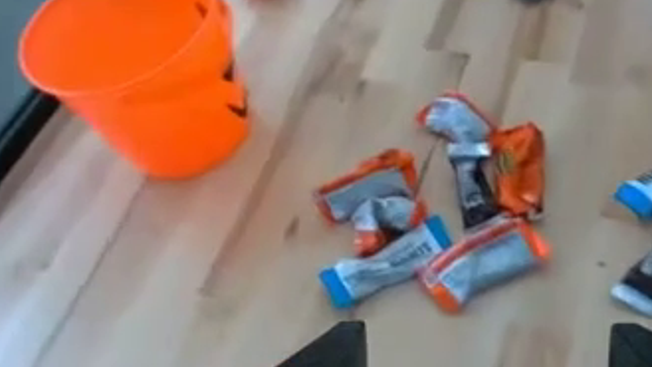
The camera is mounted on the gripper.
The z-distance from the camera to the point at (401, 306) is 42.4 centimetres.
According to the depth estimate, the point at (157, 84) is 45.7 centimetres from the camera.
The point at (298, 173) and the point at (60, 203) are 20.3 centimetres apart.
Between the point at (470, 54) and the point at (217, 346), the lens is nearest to the point at (217, 346).
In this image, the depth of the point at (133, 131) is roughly 49.2 centimetres.
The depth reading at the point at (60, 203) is 56.8 centimetres.
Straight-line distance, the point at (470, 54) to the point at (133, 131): 27.5 centimetres.
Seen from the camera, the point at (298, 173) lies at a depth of 51.8 centimetres.
